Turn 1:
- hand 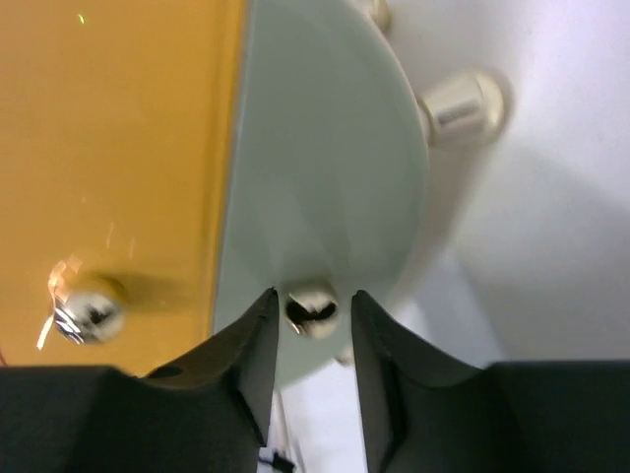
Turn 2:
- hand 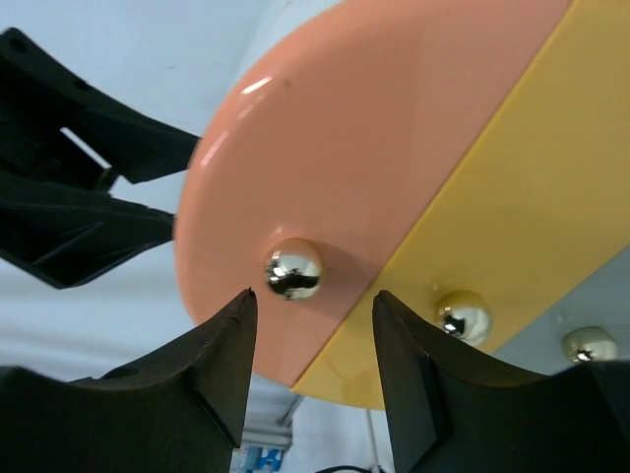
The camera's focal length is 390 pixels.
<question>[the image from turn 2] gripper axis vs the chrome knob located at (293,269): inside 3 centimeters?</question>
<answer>Yes.</answer>
